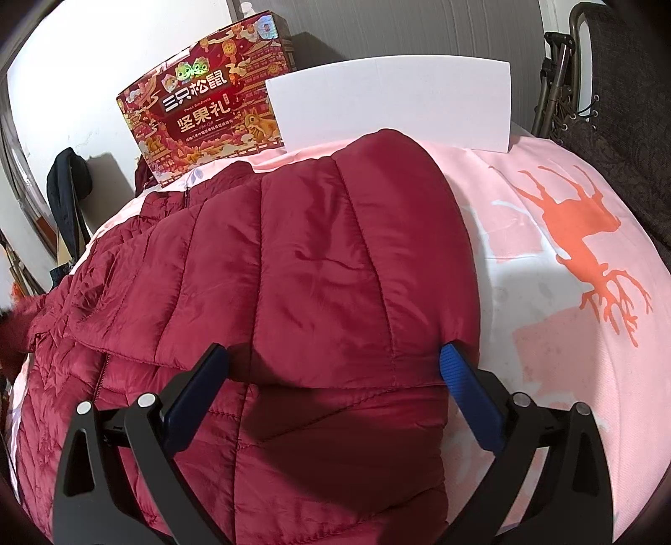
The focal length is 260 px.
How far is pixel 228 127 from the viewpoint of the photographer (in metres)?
0.432

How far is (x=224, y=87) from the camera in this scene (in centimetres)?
36.5

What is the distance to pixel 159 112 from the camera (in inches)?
14.76

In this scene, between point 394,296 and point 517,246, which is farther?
point 517,246

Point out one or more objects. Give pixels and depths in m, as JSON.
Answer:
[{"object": "red quilted jacket", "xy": [293, 259], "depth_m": 0.136}, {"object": "pink sheet", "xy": [544, 315], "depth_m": 0.123}, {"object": "red gift box", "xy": [210, 110], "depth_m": 0.396}]

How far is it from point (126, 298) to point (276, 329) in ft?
0.496

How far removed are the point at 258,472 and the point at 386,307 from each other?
0.096 metres

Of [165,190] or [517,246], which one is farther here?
[165,190]

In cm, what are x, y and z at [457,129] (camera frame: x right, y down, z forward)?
(17.2, -20.3, 28.6)

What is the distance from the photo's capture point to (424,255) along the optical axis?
4.78 inches

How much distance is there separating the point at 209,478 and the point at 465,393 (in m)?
0.121

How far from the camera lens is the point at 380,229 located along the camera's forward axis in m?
0.133

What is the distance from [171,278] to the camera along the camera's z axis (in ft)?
0.514

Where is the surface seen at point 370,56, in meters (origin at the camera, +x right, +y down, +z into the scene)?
(0.089, -0.524, 0.448)

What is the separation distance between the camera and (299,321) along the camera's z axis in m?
0.119

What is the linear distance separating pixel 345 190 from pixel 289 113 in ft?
0.917

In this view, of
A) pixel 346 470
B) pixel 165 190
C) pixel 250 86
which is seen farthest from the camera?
pixel 165 190

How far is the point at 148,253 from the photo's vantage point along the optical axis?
184mm
